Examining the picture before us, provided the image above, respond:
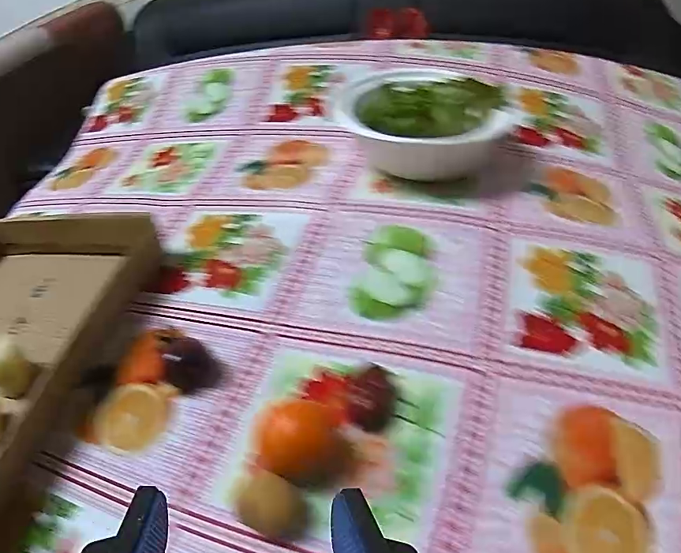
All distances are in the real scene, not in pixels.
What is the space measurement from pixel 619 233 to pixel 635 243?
1.5 centimetres

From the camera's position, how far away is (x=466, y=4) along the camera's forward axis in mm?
1221

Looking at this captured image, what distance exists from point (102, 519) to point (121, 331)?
132 mm

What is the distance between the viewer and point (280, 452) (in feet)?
0.62

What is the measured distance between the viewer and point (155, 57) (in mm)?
1480

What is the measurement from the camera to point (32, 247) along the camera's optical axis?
37.2cm

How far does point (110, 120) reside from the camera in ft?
1.77

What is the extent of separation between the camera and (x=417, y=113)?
0.38m

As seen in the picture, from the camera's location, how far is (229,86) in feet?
1.71

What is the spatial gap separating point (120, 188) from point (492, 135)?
0.34m

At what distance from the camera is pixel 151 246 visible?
324 mm

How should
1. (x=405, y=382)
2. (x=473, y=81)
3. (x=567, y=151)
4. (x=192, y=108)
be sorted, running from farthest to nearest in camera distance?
(x=192, y=108) → (x=567, y=151) → (x=473, y=81) → (x=405, y=382)

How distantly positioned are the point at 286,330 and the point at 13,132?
1.42 metres

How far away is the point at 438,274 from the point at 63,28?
170.1cm

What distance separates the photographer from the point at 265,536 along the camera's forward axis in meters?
0.18

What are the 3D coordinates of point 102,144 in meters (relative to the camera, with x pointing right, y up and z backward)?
(-0.274, 0.170, -0.522)

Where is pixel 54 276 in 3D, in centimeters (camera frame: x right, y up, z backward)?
(-22.7, 0.8, -34.3)

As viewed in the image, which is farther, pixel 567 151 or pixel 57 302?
pixel 567 151

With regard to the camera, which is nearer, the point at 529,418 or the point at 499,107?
the point at 529,418

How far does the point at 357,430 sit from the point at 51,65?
5.408ft

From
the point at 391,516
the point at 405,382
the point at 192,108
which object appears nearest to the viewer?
the point at 391,516

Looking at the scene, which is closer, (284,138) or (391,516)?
(391,516)

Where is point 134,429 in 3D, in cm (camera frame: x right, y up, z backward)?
(-10.8, -8.0, -23.2)
